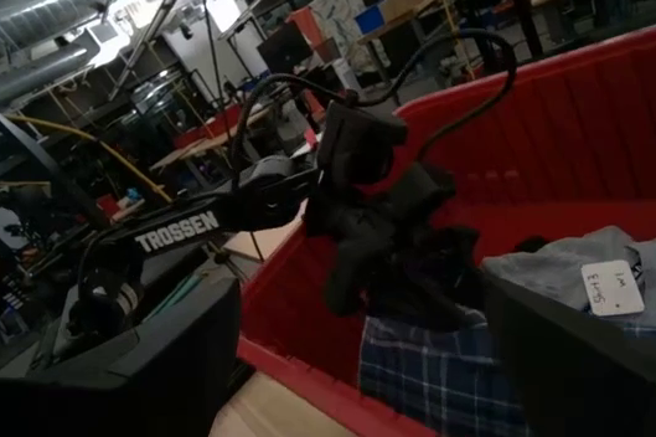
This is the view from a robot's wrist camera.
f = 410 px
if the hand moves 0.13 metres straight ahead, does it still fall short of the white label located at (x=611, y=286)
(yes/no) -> yes
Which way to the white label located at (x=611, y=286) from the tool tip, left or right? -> right
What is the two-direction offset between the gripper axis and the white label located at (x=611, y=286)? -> right 0.228 metres and down 0.112 metres
